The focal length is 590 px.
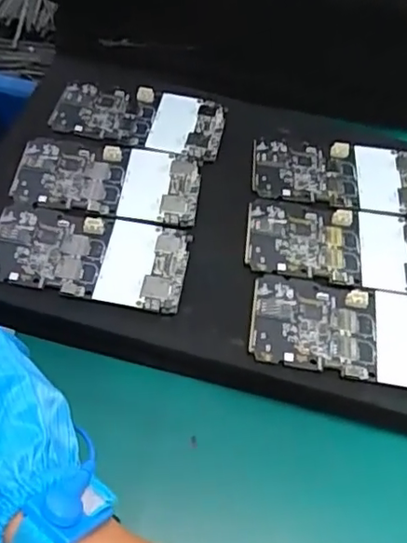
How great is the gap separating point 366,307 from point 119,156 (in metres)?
0.20

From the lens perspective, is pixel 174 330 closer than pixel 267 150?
Yes

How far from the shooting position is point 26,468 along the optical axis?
0.25m

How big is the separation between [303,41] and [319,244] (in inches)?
6.96

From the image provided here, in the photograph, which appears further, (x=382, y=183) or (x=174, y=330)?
(x=382, y=183)

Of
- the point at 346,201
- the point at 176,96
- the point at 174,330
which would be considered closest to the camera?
the point at 174,330

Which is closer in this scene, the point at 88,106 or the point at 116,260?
the point at 116,260

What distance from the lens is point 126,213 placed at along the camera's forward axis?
0.41m

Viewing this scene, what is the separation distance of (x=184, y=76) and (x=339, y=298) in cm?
26.5

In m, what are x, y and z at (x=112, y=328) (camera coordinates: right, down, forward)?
(-0.057, 0.036, 0.361)

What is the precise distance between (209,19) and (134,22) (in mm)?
64

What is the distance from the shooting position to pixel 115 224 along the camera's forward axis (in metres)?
0.40

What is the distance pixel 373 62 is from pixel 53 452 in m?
0.39

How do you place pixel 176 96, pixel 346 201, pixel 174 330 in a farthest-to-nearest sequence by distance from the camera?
pixel 176 96, pixel 346 201, pixel 174 330

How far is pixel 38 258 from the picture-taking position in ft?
1.25

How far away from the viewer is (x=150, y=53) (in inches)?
21.12

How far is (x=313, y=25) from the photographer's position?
0.48 meters

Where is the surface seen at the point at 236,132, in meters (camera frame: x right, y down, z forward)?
(0.025, -0.108, 0.482)

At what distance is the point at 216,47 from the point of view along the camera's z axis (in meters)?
0.52

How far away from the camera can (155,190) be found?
0.43 m

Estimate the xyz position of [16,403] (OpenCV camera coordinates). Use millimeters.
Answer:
(-86, 61, 260)

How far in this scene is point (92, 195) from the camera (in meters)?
0.42

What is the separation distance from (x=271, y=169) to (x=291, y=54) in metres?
0.10
